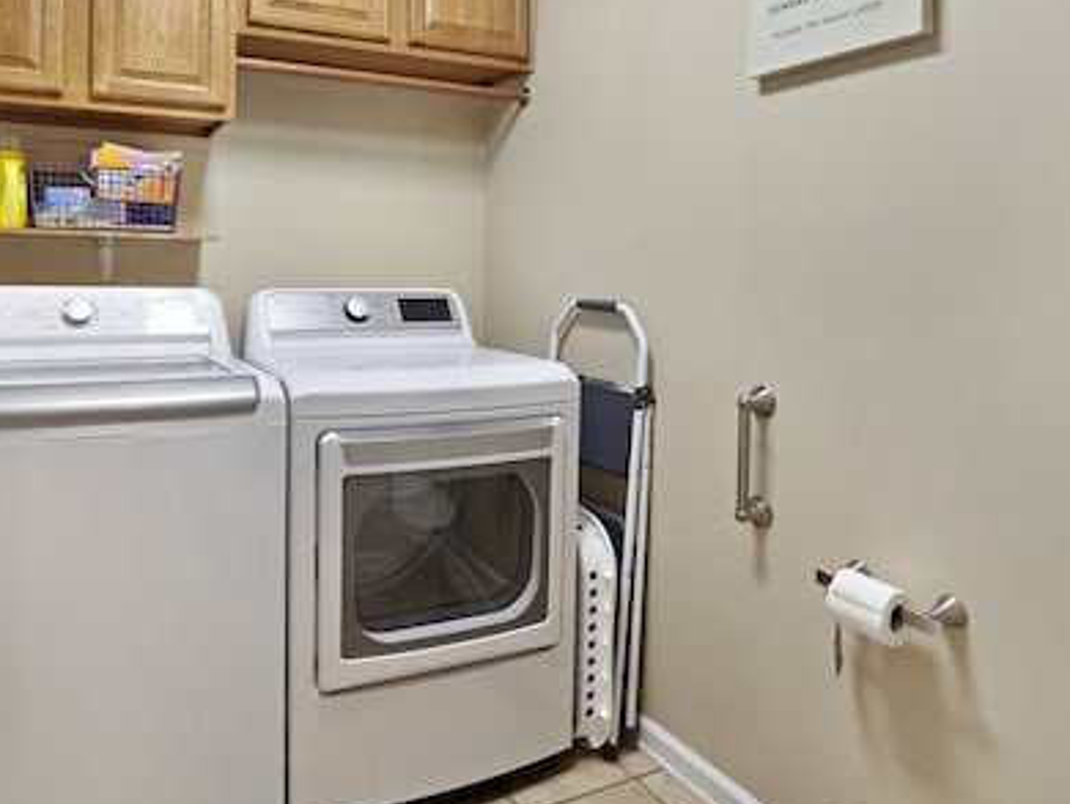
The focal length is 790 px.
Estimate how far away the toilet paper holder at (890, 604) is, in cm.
134.7
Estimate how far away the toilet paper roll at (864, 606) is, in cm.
139.1
